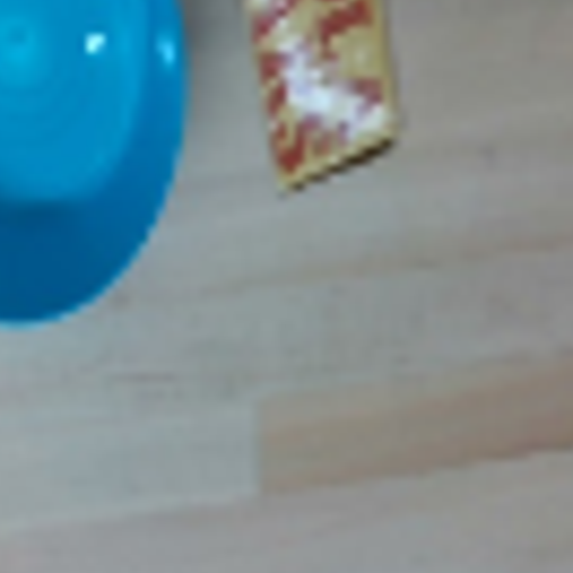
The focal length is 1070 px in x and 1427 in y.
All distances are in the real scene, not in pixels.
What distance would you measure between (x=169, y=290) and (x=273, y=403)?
58mm

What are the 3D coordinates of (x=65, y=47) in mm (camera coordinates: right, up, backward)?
(-80, 64, -390)

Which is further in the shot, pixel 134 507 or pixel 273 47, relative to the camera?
pixel 134 507

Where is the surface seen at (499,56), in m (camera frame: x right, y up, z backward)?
(0.081, 0.065, -0.418)

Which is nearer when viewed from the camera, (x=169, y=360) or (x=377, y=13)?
(x=377, y=13)

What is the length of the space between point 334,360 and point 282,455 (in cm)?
3.9

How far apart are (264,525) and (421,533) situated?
0.232ft

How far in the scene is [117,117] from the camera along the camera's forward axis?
1.299 feet

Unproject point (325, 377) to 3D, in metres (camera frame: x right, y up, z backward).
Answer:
(0.016, -0.029, -0.447)

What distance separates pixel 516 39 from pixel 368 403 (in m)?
0.125

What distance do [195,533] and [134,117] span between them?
0.144 meters

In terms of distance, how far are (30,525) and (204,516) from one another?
7.3cm

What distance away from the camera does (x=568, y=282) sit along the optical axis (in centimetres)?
45.0

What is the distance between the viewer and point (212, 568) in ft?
1.529

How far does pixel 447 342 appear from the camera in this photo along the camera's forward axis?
451 mm

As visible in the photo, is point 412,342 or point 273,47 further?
point 412,342

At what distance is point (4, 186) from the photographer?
1.302ft

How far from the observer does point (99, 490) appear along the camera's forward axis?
1.466 ft

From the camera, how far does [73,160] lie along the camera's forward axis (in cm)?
39.8

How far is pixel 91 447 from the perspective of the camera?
441 millimetres

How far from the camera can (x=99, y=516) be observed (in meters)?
0.450
